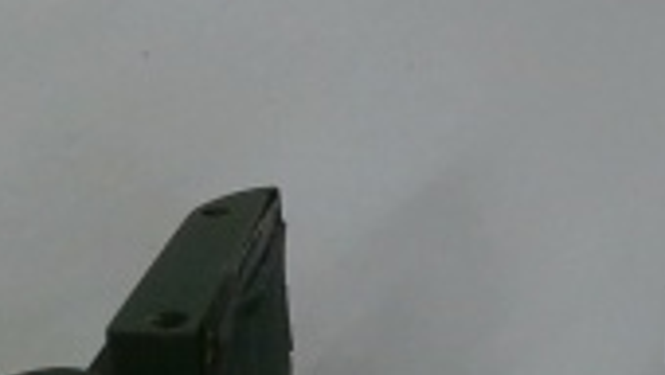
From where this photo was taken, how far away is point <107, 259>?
15cm
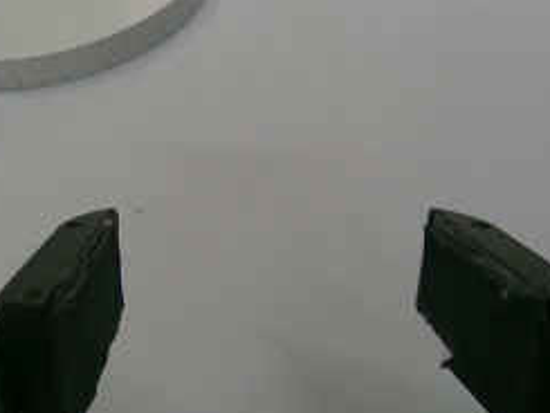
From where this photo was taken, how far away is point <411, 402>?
13cm
